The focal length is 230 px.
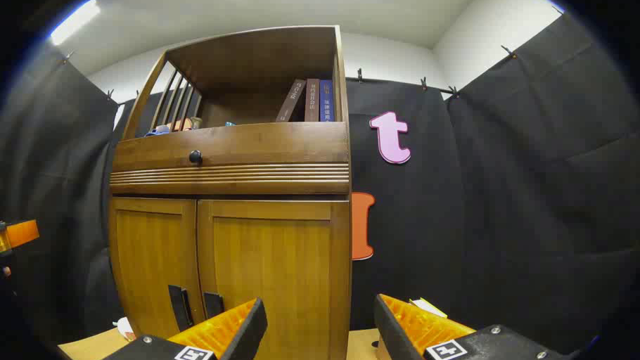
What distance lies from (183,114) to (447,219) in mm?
1215

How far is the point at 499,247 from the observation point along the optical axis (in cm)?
68.0

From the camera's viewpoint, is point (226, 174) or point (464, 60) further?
point (464, 60)

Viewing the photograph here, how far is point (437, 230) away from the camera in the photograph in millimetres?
884

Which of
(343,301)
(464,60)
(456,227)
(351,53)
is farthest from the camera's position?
(351,53)

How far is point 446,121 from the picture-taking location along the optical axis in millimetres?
1037

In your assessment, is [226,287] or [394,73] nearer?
[226,287]

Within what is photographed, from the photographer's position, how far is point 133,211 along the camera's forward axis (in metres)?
0.358

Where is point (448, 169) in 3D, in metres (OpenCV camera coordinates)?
(0.619, -0.069, 0.960)

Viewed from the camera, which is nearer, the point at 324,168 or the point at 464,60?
the point at 324,168

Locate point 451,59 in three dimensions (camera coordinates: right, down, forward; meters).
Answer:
(1.251, -1.339, 1.595)

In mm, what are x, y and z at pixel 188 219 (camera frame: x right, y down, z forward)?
(-245, 80, 360)

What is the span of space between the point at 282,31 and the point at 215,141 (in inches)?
18.79

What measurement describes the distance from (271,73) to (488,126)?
3.292 feet

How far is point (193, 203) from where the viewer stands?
1.199 feet

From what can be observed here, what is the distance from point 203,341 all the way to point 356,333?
97.2 centimetres

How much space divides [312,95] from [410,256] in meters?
0.813

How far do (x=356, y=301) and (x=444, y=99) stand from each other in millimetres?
1336

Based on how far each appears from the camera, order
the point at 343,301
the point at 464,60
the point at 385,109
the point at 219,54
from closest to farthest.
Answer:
the point at 343,301
the point at 219,54
the point at 385,109
the point at 464,60

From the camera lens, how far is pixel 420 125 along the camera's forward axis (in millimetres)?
1025

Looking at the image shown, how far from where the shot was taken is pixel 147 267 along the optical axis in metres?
0.337

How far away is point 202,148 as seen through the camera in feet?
1.255

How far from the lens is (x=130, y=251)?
1.119 feet
